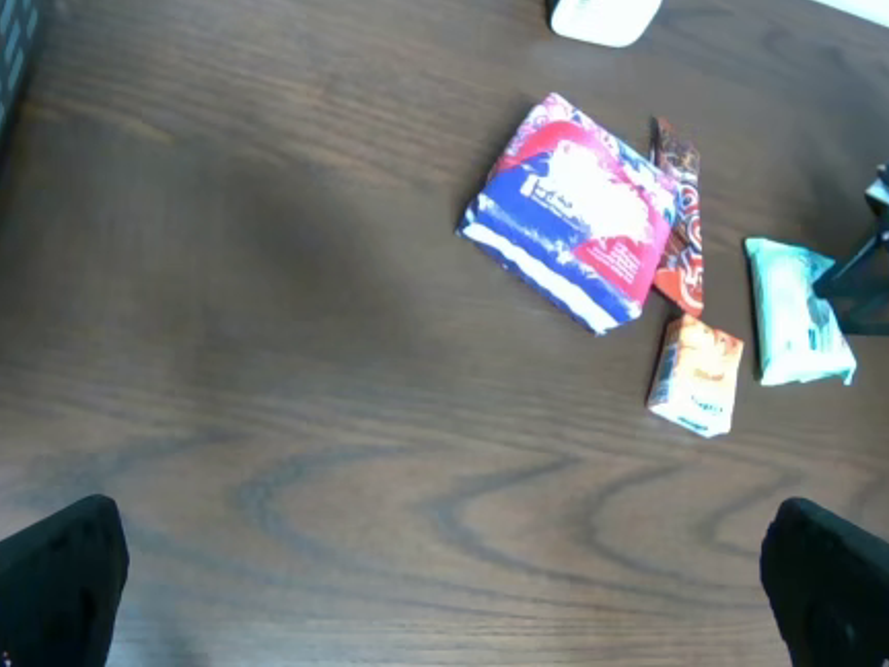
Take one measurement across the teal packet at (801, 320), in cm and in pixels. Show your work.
True size ≈ 11.2 cm
Edge pixels: (793, 246), (809, 381)
Apparent size = √((809 − 793)² + (381 − 246)²) = 136 px
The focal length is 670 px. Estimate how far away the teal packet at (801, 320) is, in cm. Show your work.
Depth = focal length × true size ÷ apparent size = 670 × 11.2 ÷ 136 = 55.2 cm
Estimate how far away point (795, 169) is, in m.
0.636
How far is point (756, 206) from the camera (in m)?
0.599
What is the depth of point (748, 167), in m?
0.612
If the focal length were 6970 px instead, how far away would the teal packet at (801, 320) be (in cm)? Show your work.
Depth = focal length × true size ÷ apparent size = 6970 × 11.2 ÷ 136 = 574.0 cm
